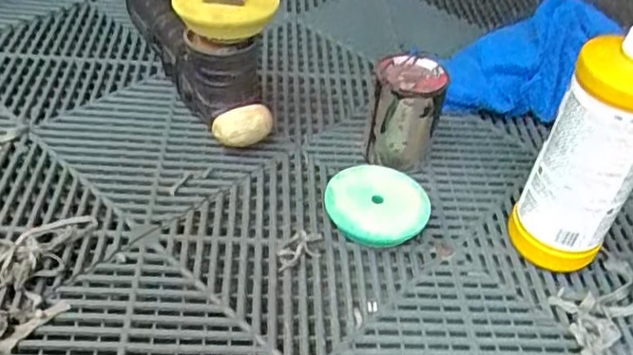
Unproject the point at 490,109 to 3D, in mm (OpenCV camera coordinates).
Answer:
(207, -81, 772)

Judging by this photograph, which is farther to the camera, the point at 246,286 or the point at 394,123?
the point at 394,123

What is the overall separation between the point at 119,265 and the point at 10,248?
9.0 centimetres

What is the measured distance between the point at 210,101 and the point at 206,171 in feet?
0.24

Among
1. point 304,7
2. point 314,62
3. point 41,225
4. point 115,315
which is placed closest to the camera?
point 115,315

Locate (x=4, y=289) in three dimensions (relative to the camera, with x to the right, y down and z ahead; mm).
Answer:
(-250, 90, 520)

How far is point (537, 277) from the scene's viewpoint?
1.956 feet

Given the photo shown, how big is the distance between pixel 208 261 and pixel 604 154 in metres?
0.34

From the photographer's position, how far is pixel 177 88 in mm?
717

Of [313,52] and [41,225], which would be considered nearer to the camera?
[41,225]

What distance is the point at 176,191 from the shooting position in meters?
0.63

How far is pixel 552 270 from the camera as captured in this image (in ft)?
1.98

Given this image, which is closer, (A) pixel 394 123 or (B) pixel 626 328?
(B) pixel 626 328

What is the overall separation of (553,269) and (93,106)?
500mm

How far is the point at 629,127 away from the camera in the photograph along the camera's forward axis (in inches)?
19.19

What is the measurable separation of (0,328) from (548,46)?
650 mm

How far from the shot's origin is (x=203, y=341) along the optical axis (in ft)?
1.67

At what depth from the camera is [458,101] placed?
2.542 ft

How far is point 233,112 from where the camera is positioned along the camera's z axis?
2.140ft

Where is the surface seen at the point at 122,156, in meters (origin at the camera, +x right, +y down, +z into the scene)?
(-0.201, -0.022, 0.670)

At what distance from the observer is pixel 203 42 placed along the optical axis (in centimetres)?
63.3

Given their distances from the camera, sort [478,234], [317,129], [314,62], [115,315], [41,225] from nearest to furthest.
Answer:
[115,315], [41,225], [478,234], [317,129], [314,62]

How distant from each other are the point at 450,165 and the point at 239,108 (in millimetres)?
235
